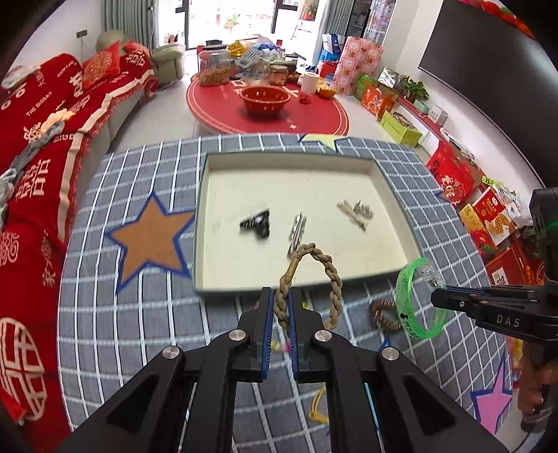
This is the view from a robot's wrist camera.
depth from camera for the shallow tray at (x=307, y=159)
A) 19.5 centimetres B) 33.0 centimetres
B)
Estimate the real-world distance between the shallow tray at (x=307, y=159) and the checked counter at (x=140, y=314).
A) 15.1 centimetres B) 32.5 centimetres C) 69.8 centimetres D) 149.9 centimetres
B)
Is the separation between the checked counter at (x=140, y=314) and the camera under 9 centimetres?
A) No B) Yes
A)
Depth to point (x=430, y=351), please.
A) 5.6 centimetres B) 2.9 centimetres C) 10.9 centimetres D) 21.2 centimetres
D)
